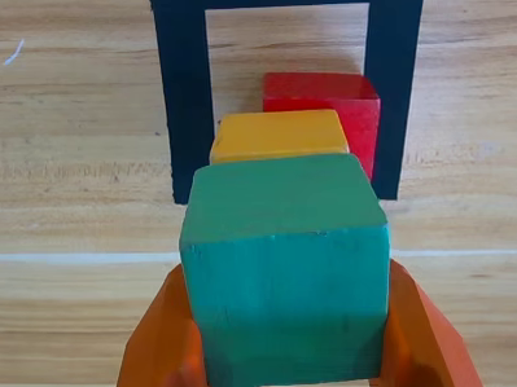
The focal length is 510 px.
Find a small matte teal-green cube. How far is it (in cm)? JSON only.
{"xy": [287, 268], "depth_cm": 10.5}
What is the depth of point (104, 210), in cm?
24.1
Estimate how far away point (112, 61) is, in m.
0.20
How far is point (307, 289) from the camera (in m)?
0.11
